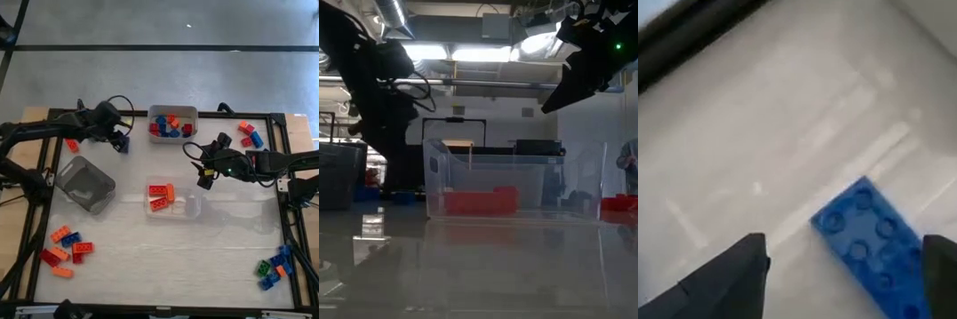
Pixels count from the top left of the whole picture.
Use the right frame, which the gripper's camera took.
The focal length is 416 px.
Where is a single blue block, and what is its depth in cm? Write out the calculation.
Location: (878, 255)
Edge pixels: (858, 280), (914, 233)
Apparent size = sqrt((914 - 858)^2 + (280 - 233)^2) = 73 px
Real size: about 3.1 cm
Depth = focal length * real size / apparent size = 416 * 3.1 / 73 = 17.7 cm
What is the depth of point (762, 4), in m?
0.225
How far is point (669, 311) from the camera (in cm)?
6.6
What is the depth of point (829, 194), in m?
0.201
